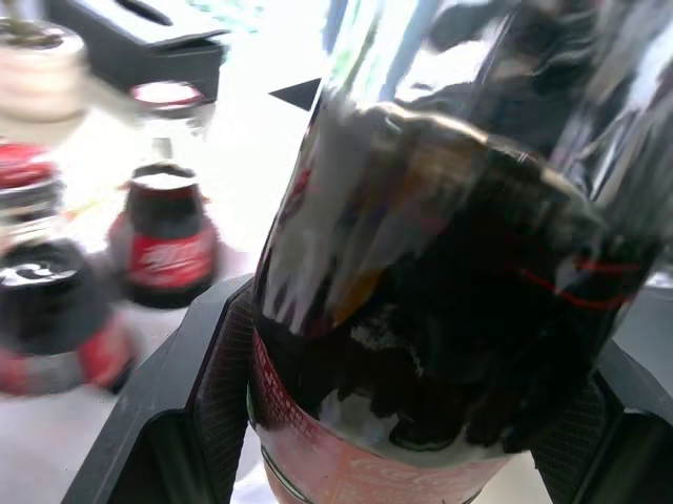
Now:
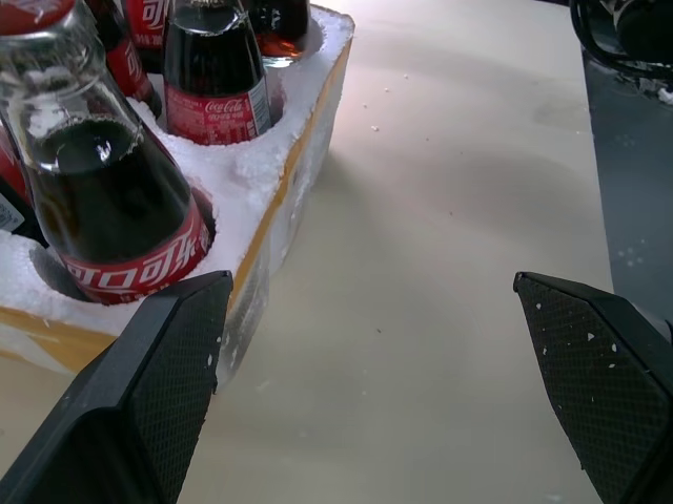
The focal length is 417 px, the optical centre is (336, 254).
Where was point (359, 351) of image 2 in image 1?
out of view
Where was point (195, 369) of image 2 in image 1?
on the gripper
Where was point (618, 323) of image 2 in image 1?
on the gripper
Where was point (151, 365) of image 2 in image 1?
on the gripper
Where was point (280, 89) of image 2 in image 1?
hidden
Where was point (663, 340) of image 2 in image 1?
on the gripper
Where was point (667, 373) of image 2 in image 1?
on the gripper
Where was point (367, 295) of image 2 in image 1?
out of view
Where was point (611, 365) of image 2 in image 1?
on the gripper
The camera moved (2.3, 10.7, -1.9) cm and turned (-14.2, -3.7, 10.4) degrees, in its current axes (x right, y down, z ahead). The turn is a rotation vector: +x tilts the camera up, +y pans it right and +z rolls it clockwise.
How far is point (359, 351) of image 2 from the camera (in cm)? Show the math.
Same point in image 1: out of view, so can't triangulate
Depth: about 23.3 cm
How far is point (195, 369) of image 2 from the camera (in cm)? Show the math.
Same point in image 1: it moves with the camera, so can't triangulate
Depth: about 7.8 cm
